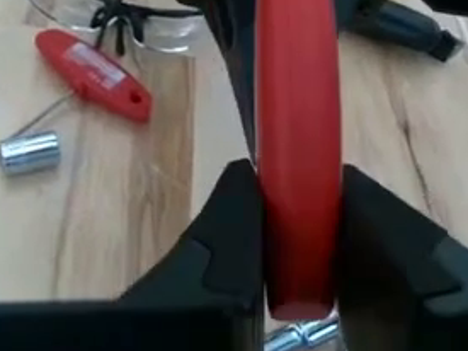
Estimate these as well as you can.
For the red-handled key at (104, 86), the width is 2.6 centimeters.
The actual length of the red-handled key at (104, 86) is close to 7.8 centimeters.
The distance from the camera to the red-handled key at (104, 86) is 29.6 centimeters.
